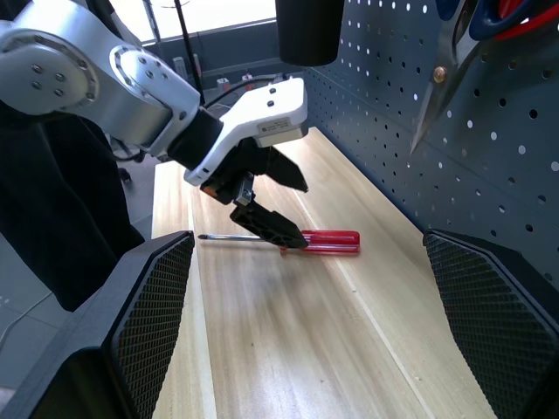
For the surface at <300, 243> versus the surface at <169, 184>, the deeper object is the surface at <169, 184>.
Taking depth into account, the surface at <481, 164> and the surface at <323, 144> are 0.318 m apart.
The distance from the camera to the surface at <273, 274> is 0.345 m.
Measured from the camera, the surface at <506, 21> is 0.173 m away.
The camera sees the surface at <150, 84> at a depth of 0.229 m.
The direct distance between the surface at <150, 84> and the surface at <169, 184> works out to 0.308 m.
